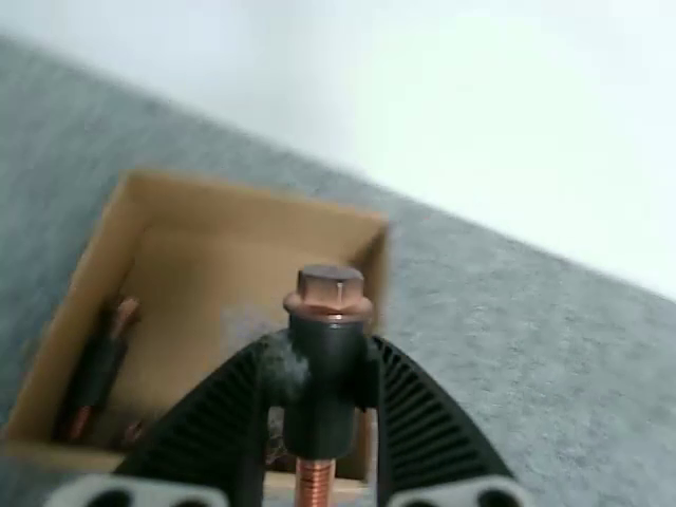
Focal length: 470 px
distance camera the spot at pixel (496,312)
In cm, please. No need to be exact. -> 33 cm
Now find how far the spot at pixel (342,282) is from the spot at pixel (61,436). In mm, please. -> 205 mm
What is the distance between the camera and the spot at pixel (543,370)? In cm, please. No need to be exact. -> 31 cm
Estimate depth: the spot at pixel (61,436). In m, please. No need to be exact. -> 0.23 m
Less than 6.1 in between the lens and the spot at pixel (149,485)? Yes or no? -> yes
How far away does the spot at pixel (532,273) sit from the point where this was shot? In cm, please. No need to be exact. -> 35 cm
